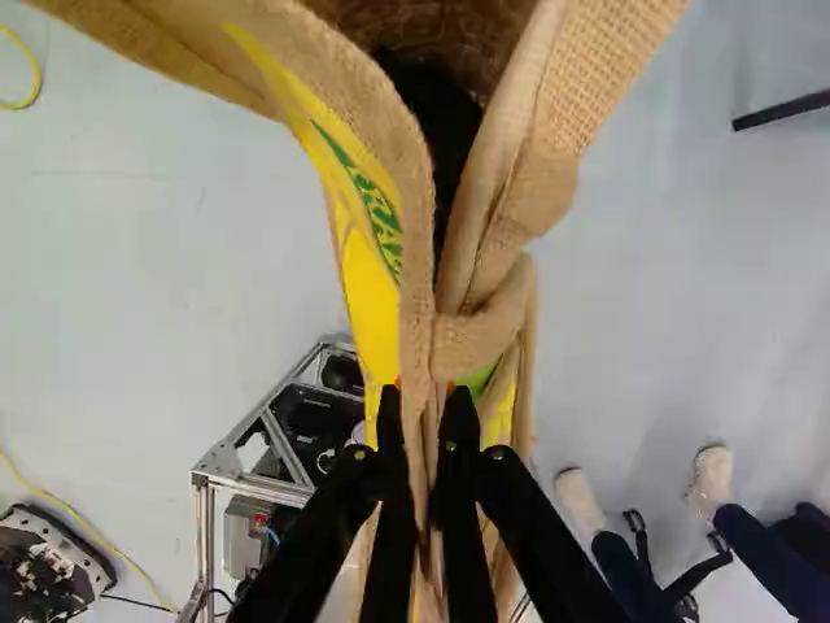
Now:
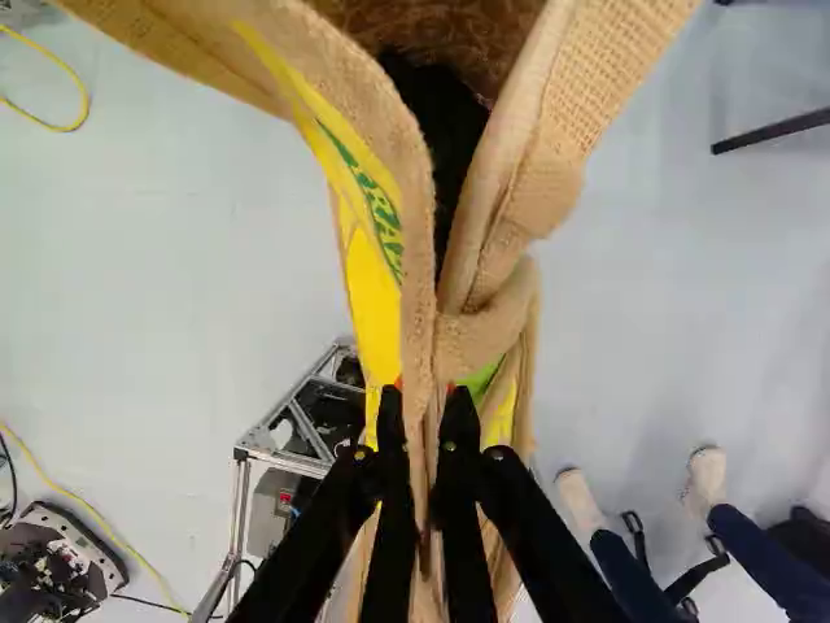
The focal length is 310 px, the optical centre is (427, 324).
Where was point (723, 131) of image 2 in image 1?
[746, 104]
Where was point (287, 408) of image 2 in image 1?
[259, 419]
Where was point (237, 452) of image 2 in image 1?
[196, 477]
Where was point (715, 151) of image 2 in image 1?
[736, 127]
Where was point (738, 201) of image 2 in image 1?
[758, 185]
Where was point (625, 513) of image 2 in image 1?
[627, 512]
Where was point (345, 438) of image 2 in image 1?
[329, 448]
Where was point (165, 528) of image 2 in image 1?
[150, 531]
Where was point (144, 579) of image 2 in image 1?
[132, 579]
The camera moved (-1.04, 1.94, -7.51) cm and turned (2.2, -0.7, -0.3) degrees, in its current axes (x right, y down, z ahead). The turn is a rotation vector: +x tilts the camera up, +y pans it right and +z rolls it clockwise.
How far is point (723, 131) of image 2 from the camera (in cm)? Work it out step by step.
Match in image 1: (746, 104)
Lens distortion: too large to triangulate
Estimated depth: about 80.4 cm
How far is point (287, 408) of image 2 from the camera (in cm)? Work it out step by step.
Match in image 1: (259, 419)
Lens distortion: small
Without the rotation = (259, 419) rotated by (-2.2, 0.7, 0.3) degrees = (261, 431)
Disparity in x = 261 - 287 = -26 px
Pixels from centre = 261 - 427 = -166 px
Depth = (focal length * move right - pixels from centre * move ahead) / disparity = (310 * (-1.04) - (-166) * (-7.51)) / (-26) = (-322.4 - 1246.66) / (-26) = -1569.06 / (-26) = 60.3 cm
